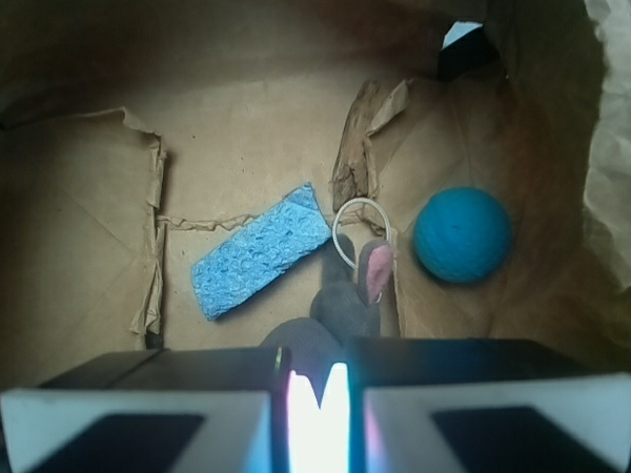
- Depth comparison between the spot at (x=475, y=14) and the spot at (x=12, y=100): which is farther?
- the spot at (x=12, y=100)
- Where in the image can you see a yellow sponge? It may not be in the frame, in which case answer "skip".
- skip
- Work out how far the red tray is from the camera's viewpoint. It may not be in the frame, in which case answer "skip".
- skip
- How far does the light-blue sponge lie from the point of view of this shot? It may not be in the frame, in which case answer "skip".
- 15.2 cm
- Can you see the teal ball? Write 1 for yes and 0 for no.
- 1
